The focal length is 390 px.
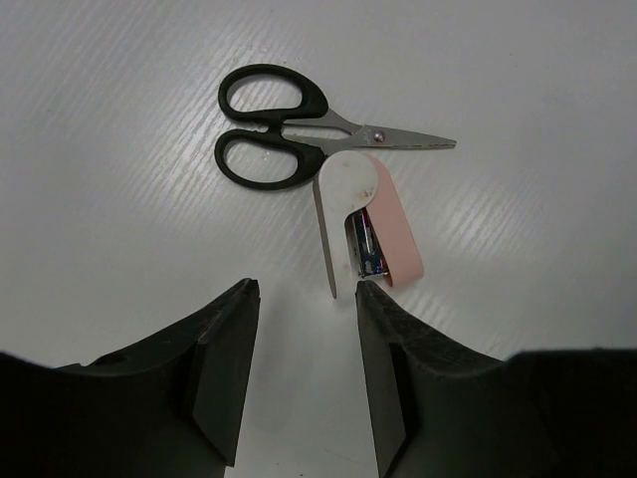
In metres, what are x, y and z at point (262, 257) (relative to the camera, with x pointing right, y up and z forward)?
(-0.028, -0.006, 0.187)

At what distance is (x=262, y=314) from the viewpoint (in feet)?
0.616

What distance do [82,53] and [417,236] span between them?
180 mm

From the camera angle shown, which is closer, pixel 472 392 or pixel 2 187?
pixel 472 392

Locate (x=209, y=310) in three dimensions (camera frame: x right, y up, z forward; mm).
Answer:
(-31, -18, 109)

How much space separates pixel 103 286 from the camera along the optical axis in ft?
0.595

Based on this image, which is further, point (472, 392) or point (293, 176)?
point (293, 176)

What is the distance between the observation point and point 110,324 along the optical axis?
18.2 centimetres

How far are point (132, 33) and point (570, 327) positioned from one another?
0.856 ft

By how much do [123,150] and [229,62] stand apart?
0.065m

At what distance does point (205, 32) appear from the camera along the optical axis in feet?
0.598

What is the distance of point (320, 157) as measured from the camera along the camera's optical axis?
0.601 ft

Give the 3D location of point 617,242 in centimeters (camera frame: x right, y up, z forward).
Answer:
(15.6, 0.1, 20.2)

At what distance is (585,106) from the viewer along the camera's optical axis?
199mm

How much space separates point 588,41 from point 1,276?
30.9 centimetres

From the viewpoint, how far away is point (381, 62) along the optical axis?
189 mm

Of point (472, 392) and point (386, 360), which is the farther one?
point (386, 360)

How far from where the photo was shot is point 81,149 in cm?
17.9

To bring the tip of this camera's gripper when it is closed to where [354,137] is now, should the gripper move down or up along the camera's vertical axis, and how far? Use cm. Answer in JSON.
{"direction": "up", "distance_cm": 6.7}

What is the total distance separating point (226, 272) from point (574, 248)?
0.178 metres

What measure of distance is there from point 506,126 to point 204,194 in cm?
15.3

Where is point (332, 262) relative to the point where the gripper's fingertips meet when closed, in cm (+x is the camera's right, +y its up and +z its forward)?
(1.1, 0.9, 1.6)

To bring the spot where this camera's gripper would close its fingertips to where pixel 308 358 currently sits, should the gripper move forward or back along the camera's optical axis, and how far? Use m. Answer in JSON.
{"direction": "forward", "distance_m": 0.041}

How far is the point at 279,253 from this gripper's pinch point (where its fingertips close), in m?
0.043

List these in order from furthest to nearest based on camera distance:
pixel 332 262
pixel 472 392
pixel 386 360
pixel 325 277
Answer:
pixel 325 277 > pixel 332 262 > pixel 386 360 > pixel 472 392

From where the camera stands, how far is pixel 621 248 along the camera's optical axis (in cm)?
20.3

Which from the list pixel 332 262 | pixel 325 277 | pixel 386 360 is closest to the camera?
pixel 386 360
